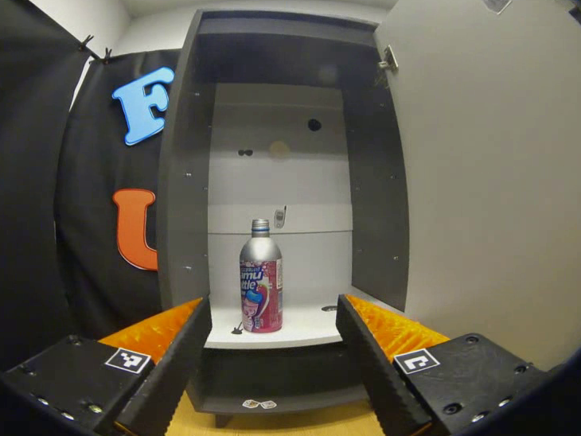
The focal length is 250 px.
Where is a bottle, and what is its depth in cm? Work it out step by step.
Location: (261, 251)
Edge pixels: (240, 275), (282, 275)
Apparent size = 282 − 240 = 42 px
Actual size ≈ 5.5 cm
Distance from the camera = focal length × actual size ÷ apparent size = 250 × 5.5 ÷ 42 = 32.7 cm
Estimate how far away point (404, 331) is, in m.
0.094
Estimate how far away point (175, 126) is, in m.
0.314
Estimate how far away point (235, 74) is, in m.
0.566
